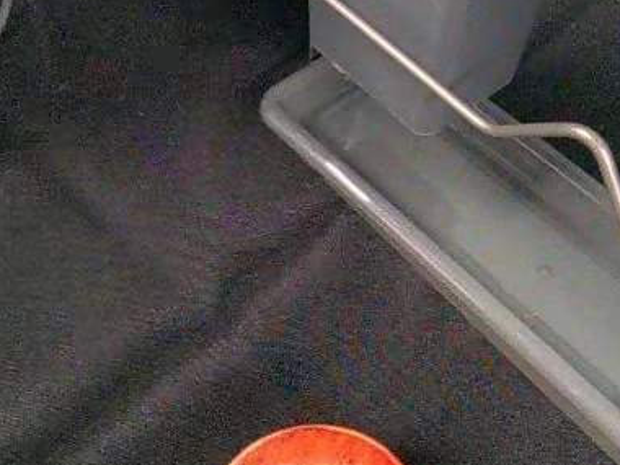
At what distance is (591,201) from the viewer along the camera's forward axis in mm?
228

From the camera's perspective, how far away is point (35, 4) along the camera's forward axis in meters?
0.29

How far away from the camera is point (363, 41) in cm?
20.1

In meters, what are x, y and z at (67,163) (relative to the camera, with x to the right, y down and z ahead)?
(-0.095, -0.027, 0.250)

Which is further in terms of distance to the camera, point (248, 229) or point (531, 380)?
point (248, 229)

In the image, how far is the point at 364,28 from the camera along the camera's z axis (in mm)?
185

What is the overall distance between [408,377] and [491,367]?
0.090ft

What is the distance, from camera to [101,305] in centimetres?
22.3

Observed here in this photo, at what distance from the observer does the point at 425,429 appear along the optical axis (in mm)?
203

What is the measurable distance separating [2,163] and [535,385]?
214 millimetres

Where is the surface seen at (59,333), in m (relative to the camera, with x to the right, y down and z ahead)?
(-0.087, 0.035, 0.218)

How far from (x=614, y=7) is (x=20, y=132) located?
0.26m

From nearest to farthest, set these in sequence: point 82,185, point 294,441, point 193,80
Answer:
1. point 294,441
2. point 82,185
3. point 193,80

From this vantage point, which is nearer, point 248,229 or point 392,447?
point 392,447

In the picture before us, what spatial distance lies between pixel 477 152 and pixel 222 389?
0.413 ft

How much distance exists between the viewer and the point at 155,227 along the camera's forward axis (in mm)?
237

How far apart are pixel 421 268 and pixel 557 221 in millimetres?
51

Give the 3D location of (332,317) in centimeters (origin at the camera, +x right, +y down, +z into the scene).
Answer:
(0.7, 2.9, 22.1)

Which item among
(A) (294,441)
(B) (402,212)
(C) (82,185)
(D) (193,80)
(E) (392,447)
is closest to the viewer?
(A) (294,441)

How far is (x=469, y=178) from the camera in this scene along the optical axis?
0.778ft

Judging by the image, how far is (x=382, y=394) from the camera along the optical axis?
0.685 ft

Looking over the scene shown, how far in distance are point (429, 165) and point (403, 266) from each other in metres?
0.04
